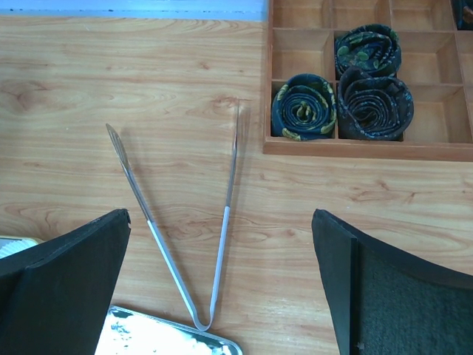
Q1. Please tell me the depth of the wooden compartment box located at [395, 150] as seen from the camera. Answer in centimeters.
A1. 40.1cm.

Q2. Exercise: find the lateral displacement from the fingertips to the wooden compartment box located at [395, 150]. Answer in centimeters.
A2. Right by 21.2cm.

